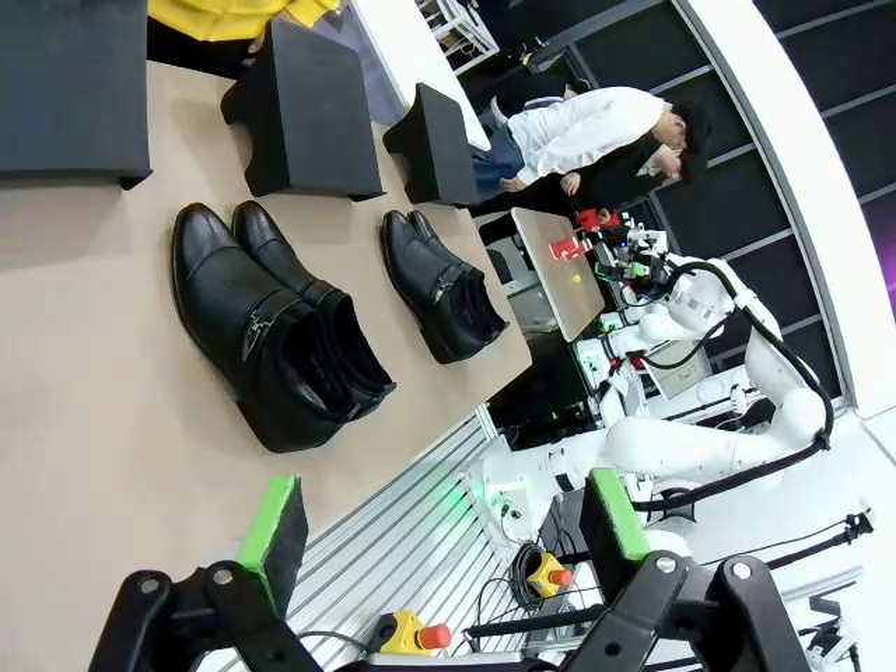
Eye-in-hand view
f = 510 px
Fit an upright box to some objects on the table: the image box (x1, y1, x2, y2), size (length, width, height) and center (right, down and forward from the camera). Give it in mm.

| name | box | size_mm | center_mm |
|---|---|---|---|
| black leather shoe | [172, 203, 357, 452] | [254, 69, 94] | [-188, -14, 448] |

